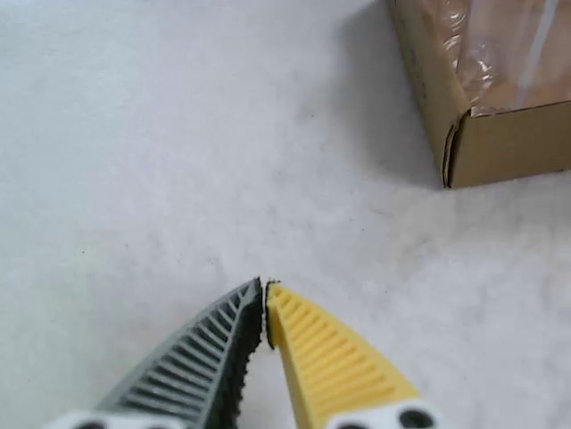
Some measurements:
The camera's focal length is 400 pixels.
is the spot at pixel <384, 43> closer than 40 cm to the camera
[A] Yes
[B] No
A

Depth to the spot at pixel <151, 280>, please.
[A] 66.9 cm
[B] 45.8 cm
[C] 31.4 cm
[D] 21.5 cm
D

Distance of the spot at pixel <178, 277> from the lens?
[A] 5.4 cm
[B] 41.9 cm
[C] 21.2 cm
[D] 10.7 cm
C

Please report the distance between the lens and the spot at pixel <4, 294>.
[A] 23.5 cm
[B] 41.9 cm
A

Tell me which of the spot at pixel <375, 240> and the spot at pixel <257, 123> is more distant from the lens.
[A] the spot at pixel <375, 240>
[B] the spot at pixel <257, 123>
B

